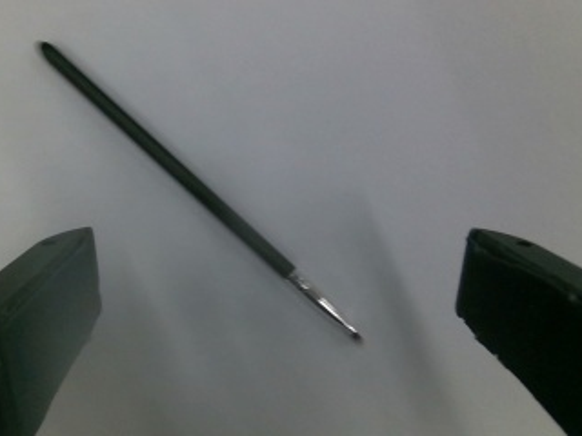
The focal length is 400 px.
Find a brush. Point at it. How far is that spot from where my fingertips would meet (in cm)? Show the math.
Where the fingertips would meet: pixel (274, 240), depth ≈ 11.2 cm
Brush: pixel (177, 168), depth ≈ 13.6 cm
Ahead = object depth − fingertip depth = 13.6 − 11.2 = 2.4 cm
Right of the fingertips ≈ -3.1 cm
Down from the fingertips ≈ -2.4 cm
Total distance = √(ahead² + right² + down²) = √(2.4² + (-3.1)² + (-2.4)²) = 4.6 cm
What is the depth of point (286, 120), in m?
0.137
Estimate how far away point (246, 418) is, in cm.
14.6
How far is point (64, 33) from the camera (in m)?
0.134
